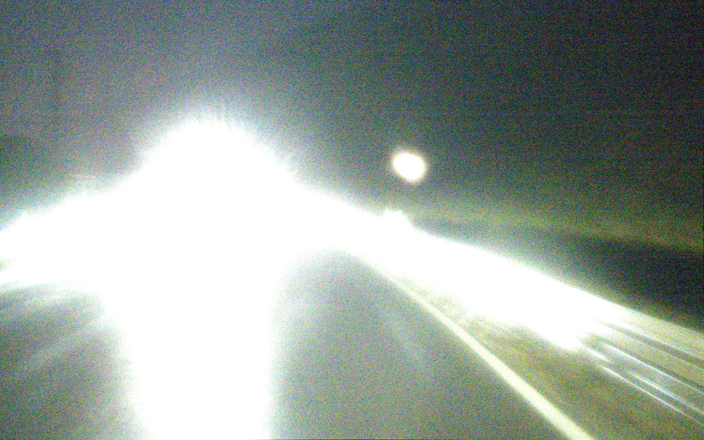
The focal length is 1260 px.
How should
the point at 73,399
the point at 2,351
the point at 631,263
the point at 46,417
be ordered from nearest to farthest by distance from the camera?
1. the point at 46,417
2. the point at 73,399
3. the point at 2,351
4. the point at 631,263

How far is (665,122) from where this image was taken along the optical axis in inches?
1317

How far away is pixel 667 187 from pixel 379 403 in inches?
621

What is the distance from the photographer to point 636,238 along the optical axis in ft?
69.5

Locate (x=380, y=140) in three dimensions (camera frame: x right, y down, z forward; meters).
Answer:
(0.97, -2.35, 39.93)

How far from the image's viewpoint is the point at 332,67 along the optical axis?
39812 millimetres

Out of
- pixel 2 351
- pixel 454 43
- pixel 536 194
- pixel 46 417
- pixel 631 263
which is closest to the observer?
pixel 46 417

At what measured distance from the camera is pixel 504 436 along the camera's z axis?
820 cm

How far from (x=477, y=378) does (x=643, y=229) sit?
36.1 ft

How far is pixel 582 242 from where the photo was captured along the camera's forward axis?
23800 mm

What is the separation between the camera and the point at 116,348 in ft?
42.7

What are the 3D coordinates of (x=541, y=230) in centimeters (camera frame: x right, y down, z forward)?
(443, 34, 2901)

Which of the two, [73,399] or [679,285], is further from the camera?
[679,285]

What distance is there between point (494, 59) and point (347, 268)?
8.02 metres

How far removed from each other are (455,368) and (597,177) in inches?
829

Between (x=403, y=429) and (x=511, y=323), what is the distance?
5.92m

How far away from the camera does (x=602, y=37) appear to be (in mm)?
61439

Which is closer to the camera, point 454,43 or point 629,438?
point 629,438

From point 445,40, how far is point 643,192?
1556 cm

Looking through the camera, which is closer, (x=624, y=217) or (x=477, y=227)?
(x=624, y=217)

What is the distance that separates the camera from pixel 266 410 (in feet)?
30.0

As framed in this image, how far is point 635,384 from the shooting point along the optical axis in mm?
9160

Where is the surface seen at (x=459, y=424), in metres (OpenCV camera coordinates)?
(0.75, 1.42, 8.63)
